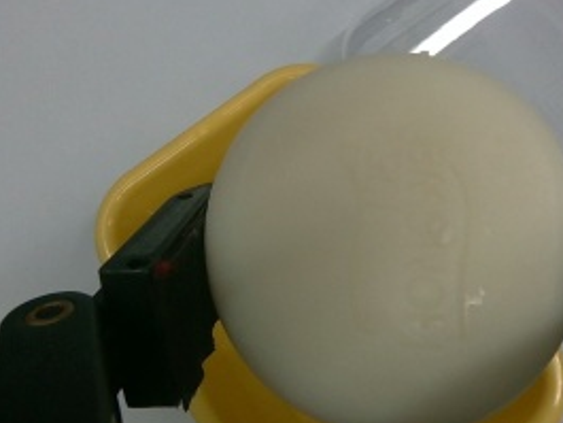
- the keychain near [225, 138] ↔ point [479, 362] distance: keychain not visible
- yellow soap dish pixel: [143, 185]
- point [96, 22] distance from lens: 205 millimeters
